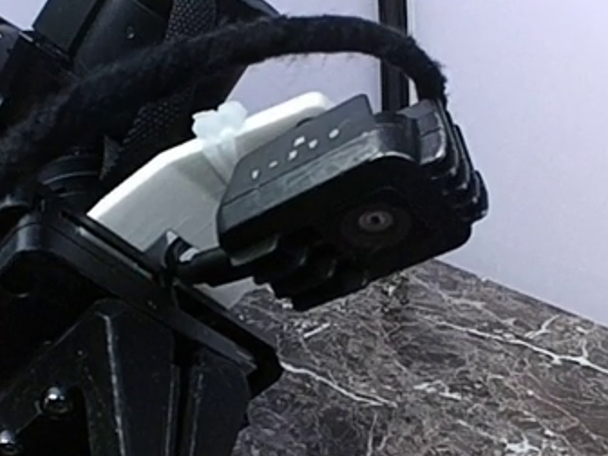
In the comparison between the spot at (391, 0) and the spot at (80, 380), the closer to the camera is the spot at (80, 380).
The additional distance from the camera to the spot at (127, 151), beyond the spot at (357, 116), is 0.079 m.
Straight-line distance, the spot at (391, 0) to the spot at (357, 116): 0.777 m.
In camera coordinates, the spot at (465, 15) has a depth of 0.754 m.
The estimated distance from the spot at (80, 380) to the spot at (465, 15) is 0.746 m.
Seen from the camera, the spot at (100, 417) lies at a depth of 0.119 m.
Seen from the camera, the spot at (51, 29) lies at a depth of 0.200 m.
